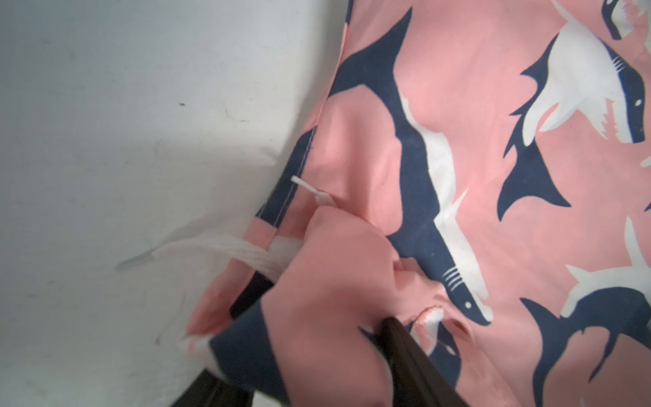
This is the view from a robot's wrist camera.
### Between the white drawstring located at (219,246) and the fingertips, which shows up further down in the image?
The fingertips

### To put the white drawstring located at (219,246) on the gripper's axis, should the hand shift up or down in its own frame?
Up

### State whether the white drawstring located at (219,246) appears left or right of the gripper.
Left

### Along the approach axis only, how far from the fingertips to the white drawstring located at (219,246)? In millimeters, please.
Around 9 millimeters

